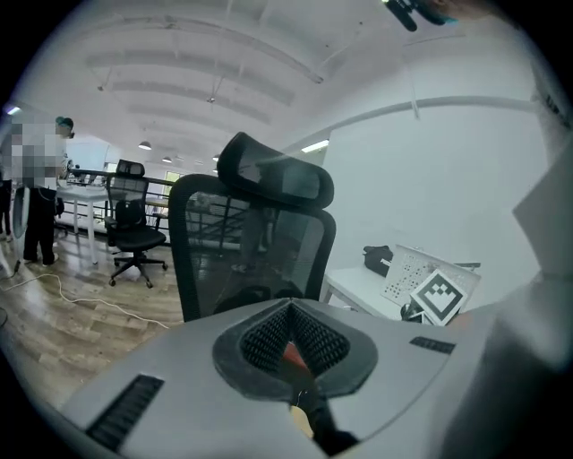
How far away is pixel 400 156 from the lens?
0.80 metres

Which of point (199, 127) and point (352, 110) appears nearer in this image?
point (352, 110)

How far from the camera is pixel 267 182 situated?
0.36 m

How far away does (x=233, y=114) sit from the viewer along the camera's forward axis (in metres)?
3.23

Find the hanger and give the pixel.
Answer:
(291, 356)

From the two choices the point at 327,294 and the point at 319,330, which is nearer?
the point at 319,330

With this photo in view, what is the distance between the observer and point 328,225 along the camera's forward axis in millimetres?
498

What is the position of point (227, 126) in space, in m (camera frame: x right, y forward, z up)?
(-2.190, 3.854, 3.637)

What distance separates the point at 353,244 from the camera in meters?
1.09

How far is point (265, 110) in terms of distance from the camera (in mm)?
3124

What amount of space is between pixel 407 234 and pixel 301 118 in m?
2.57

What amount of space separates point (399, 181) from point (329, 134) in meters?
1.29

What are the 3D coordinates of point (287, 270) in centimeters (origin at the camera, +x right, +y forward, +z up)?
(-0.7, 41.2, -12.6)

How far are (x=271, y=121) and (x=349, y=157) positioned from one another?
3.71 m

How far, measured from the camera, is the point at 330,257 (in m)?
1.26

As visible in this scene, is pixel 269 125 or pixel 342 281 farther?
pixel 269 125

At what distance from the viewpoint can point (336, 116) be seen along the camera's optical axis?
1368mm

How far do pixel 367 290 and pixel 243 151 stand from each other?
651 millimetres
